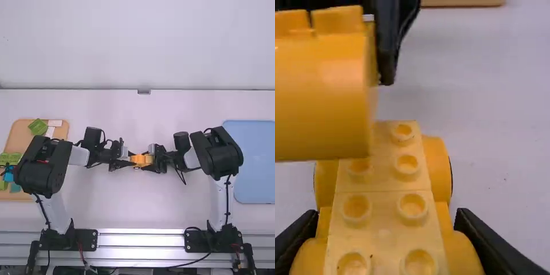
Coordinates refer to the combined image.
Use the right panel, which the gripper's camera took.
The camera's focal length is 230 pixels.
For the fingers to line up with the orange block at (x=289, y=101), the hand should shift 2 cm to the left.
